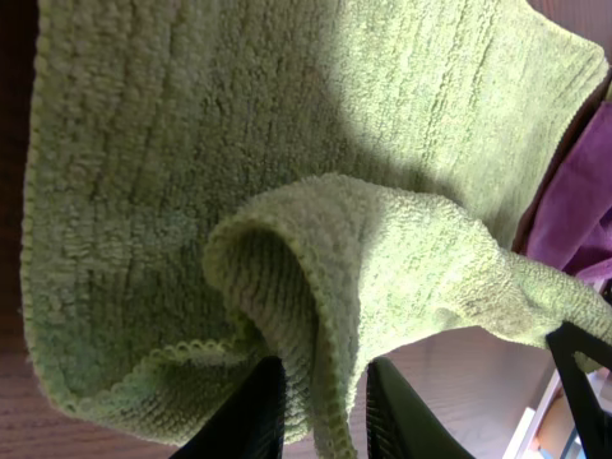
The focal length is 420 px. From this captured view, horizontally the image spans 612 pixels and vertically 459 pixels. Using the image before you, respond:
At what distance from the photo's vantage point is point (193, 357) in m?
0.103

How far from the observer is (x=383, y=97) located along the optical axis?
136 millimetres

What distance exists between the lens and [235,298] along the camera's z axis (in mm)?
98

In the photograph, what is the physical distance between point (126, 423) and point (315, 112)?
0.298 feet

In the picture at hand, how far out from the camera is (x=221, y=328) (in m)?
0.111

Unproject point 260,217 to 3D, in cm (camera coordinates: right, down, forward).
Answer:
(-1.0, -0.3, 8.9)

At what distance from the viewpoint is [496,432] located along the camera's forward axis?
0.646 meters

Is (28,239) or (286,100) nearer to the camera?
(28,239)

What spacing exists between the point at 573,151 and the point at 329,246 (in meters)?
0.328

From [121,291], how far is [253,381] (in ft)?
0.115

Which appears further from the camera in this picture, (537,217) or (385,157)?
(537,217)

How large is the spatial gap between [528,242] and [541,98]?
0.491ft

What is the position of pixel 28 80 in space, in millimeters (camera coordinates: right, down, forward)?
(-47, -25, 71)

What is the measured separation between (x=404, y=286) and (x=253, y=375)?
0.087m

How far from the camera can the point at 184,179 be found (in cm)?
9.3

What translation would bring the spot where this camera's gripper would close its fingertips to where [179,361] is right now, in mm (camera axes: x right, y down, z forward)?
(-34, -2, 7)

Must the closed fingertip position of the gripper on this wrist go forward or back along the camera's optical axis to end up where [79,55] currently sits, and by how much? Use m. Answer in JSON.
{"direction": "back", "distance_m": 0.027}

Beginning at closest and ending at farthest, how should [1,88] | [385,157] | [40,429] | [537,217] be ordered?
[1,88] < [40,429] < [385,157] < [537,217]

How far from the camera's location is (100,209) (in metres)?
0.081

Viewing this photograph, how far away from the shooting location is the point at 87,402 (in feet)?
0.287

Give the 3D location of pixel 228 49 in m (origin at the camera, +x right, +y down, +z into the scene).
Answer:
(-0.017, -0.039, 0.090)

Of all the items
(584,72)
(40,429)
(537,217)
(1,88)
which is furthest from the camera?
(537,217)

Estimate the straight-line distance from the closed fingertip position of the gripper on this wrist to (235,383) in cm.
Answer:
2.6

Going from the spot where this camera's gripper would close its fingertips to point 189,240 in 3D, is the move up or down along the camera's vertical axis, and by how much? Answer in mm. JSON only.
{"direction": "up", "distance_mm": 31}

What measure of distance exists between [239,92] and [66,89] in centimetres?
3.8

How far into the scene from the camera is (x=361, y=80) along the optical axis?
4.93 inches

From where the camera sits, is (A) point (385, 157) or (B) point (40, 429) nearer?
(B) point (40, 429)
